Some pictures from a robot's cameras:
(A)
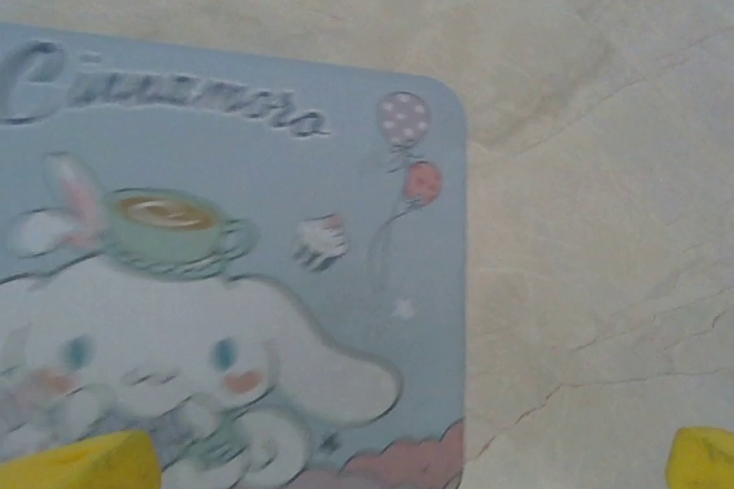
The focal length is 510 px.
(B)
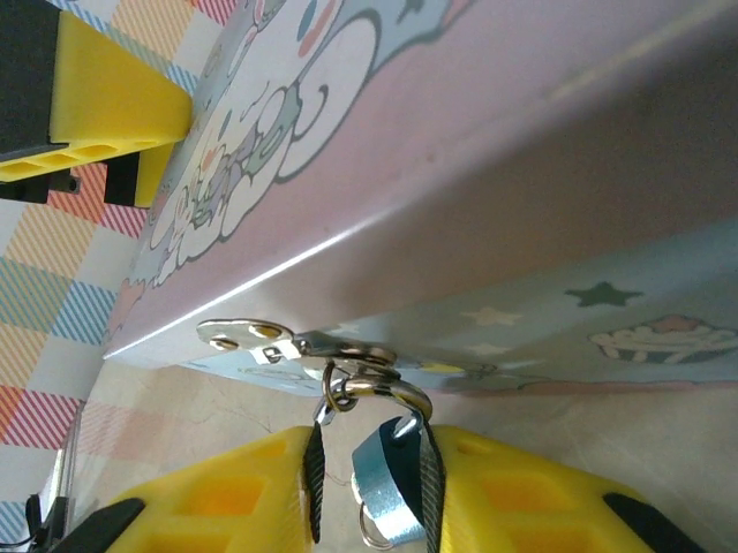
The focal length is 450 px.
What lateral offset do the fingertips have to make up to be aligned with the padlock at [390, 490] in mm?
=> Right: 4 mm
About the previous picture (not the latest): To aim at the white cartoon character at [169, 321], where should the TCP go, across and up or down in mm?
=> Left: 62 mm, then up: 2 mm
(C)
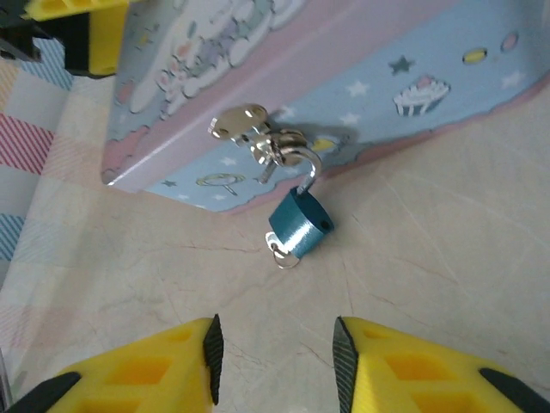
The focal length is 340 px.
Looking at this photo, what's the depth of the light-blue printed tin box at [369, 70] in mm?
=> 97 mm
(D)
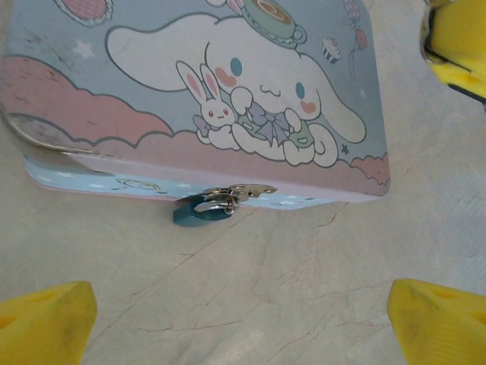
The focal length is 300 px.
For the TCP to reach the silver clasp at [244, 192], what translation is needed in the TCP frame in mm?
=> Right: 2 mm, then up: 11 mm, then forward: 49 mm
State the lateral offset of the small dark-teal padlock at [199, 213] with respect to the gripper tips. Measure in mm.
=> Left: 20 mm
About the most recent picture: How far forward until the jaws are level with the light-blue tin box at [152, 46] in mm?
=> 44 mm
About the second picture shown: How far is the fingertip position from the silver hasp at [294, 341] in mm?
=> 32 mm
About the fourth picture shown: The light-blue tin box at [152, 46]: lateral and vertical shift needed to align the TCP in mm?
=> Left: 30 mm, then up: 70 mm
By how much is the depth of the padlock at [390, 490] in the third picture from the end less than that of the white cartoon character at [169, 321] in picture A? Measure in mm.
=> 33 mm
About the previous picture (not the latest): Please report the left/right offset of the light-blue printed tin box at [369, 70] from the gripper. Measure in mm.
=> Right: 27 mm
